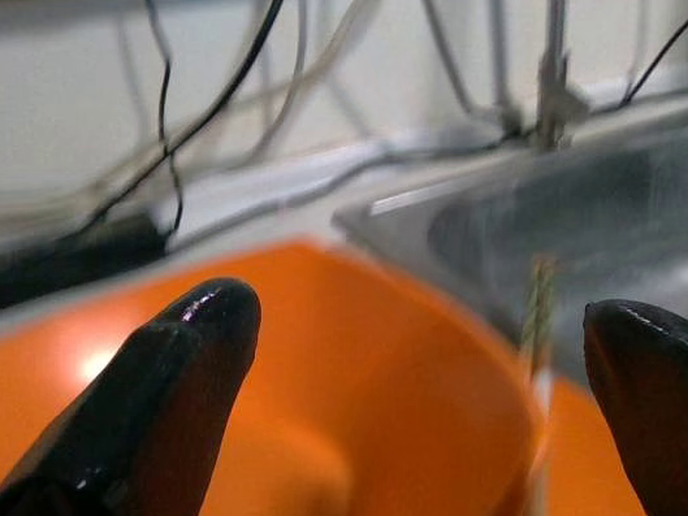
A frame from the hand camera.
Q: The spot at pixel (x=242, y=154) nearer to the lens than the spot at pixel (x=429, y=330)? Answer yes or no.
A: no
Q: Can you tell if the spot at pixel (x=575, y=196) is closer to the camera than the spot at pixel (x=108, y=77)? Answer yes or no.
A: no
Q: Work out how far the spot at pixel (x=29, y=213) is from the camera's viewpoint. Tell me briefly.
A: 422 millimeters, roughly.
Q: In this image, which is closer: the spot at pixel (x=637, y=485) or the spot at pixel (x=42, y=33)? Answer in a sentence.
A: The spot at pixel (x=637, y=485) sits closer.
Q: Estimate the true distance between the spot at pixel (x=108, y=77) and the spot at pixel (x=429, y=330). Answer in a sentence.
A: The distance is about 362 millimeters.
